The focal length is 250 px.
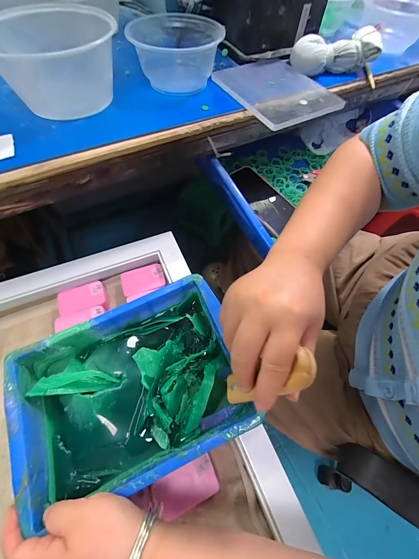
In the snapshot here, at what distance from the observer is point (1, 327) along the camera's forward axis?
1.308 ft

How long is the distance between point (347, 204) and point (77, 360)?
35.9cm

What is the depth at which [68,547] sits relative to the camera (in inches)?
7.34

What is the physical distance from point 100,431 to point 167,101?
457 millimetres

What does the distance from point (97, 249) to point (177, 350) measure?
127.2 cm

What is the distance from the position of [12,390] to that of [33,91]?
355mm

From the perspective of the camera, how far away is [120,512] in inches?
8.08

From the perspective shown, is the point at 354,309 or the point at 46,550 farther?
the point at 354,309

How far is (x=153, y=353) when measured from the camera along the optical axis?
0.307m

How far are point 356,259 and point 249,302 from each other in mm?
352

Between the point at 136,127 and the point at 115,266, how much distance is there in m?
0.217

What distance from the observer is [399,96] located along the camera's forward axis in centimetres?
51.4

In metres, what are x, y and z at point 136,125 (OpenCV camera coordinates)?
(-0.109, -0.231, 0.382)

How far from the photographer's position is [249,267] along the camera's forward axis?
0.595 metres

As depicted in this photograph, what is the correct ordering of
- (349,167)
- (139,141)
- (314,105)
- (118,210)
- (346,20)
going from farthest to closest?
(118,210) > (346,20) > (314,105) > (139,141) > (349,167)

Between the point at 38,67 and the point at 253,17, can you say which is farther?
the point at 253,17

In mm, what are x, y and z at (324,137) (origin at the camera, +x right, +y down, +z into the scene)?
(250, -308, 552)

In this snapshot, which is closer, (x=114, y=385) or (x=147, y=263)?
(x=114, y=385)

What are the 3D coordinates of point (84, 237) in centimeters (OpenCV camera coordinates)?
(-66.1, -22.2, 133.5)

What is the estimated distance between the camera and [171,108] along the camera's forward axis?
0.382 metres

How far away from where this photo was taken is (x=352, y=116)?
1.782ft

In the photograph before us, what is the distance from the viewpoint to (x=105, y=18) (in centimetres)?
33.8

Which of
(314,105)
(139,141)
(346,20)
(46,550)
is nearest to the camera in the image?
(46,550)
